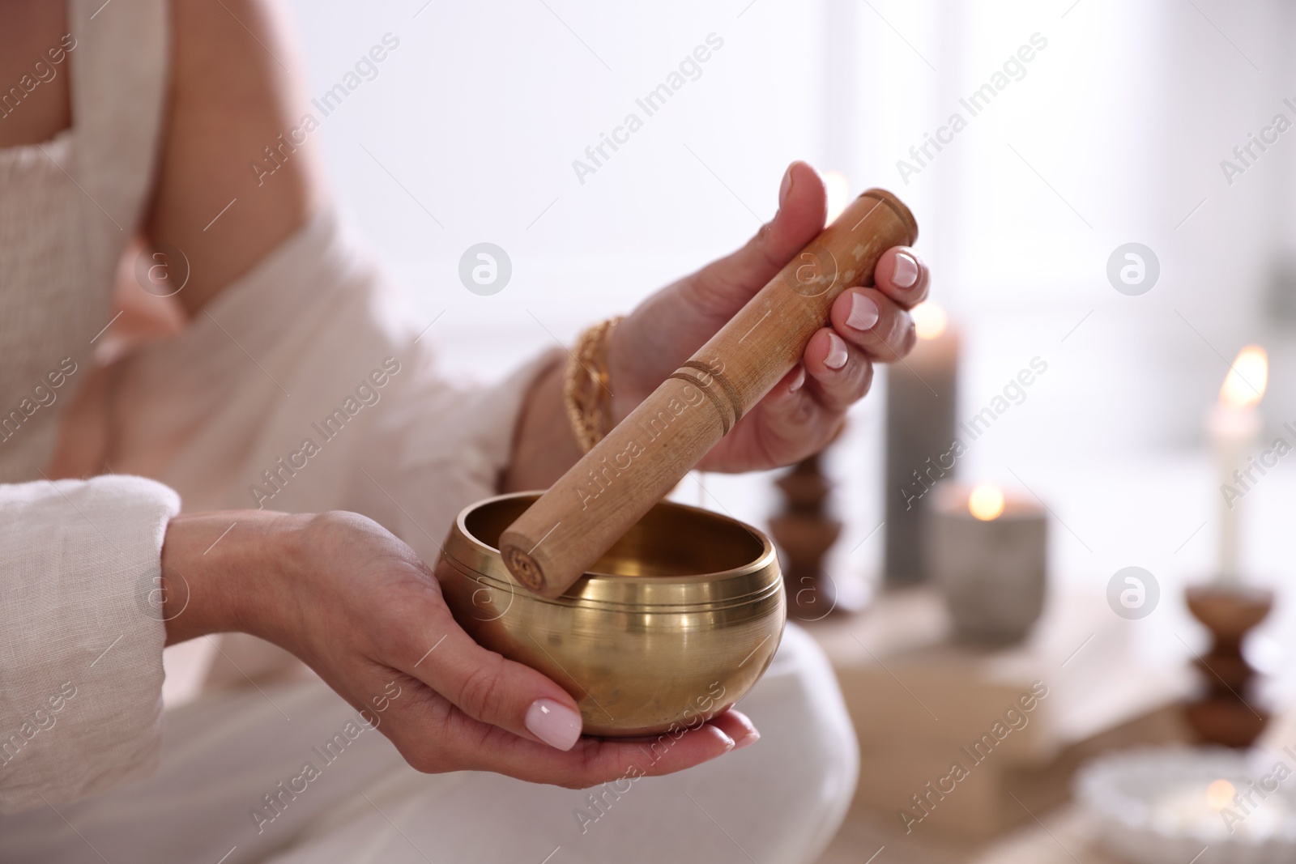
Question: Estimate depth: the lit candle at x=919, y=436. Round it.
Answer: Around 110 cm

Question: Would you say point x=672, y=242 is behind point x=723, y=604, depth-wise, from the camera's view? Write 1 for yes and 0 for no.
Answer: 1

Question: What is the depth value of the golden brass bowl at x=628, y=615? Round it.
Answer: Around 53 cm

Question: Give the depth of point x=740, y=163 relative to the camera. Round it.
Answer: Around 146 cm

Question: What distance is there between the lit candle at x=919, y=436 and the bowl rim at x=608, y=578? Round it.
Answer: Around 60 cm

Question: Let me know whether the bowl rim at x=608, y=578 is farther from the camera than 80 cm. Write 1 for yes and 0 for no.
Answer: 0

